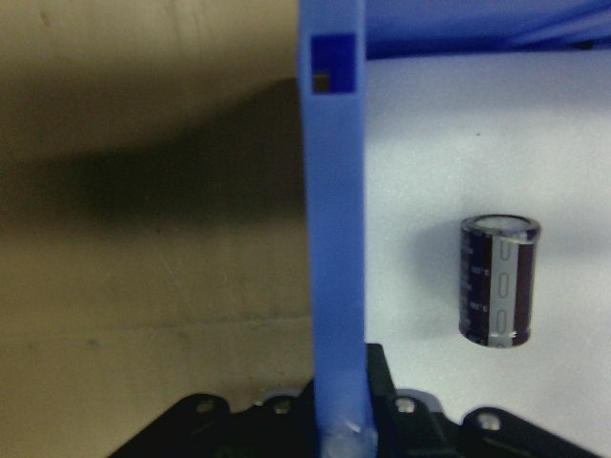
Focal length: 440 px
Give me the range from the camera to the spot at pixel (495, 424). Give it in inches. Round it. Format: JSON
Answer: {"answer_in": 4}
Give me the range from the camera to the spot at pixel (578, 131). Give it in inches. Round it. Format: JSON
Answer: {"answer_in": 8}
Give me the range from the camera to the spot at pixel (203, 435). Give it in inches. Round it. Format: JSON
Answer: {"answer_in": 4}
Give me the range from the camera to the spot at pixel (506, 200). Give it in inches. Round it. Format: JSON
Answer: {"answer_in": 8}
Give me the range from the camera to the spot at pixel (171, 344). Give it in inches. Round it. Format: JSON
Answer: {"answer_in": 11}
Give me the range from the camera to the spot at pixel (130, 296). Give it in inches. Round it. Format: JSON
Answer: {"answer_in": 10}
